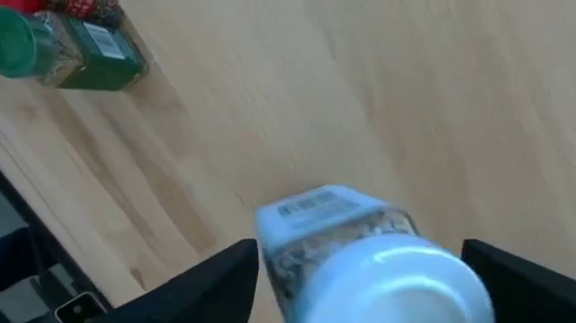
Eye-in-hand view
Q1. In a horizontally flipped copy of this image, which side of the spice jar at pixel column 45, row 46 would the white-lidded jar at pixel column 384, row 304 be on, right or left?
A1. left

Q2. Which of the white-lidded jar at pixel column 384, row 304 or the spice jar at pixel column 45, row 46 would a wiper moving upward from the image's bottom border reach sooner?
A2. the white-lidded jar

Q3. If I poke the left side of the white-lidded jar at pixel column 384, row 304, as seen in the image, does it move closer to the spice jar at pixel column 45, row 46?
A3. no

Q4. Treated as a south-up map, would the white-lidded jar at pixel column 384, row 304 lie to the south of the spice jar at pixel column 45, row 46?
A4. no

Q5. If the two were slid sideways, each keeping its distance from the camera, until they overlapped in the picture, which of the spice jar at pixel column 45, row 46 or the white-lidded jar at pixel column 384, row 304 would be partly hidden?
A5. the spice jar

